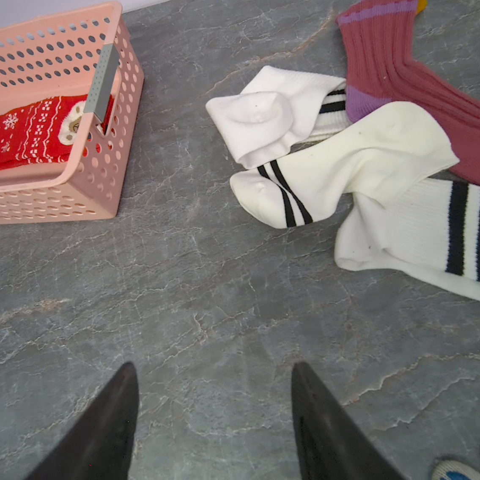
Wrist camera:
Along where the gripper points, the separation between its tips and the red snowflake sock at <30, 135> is 28.0 centimeters.
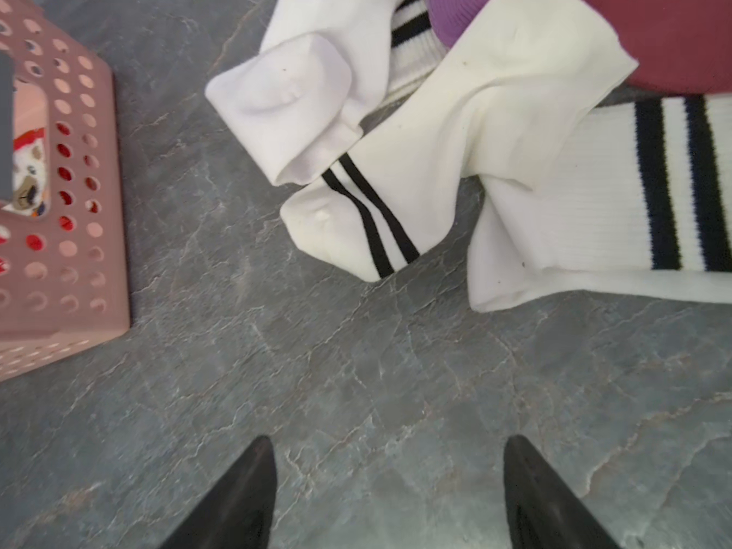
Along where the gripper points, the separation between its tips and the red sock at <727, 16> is 12.1 centimeters.
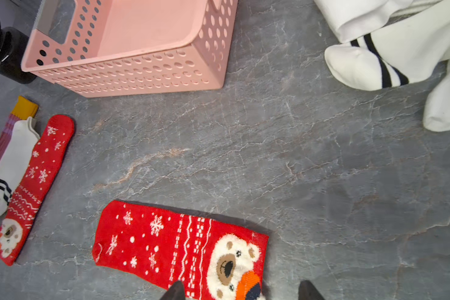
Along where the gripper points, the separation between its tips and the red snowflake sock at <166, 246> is 11.9 centimeters.
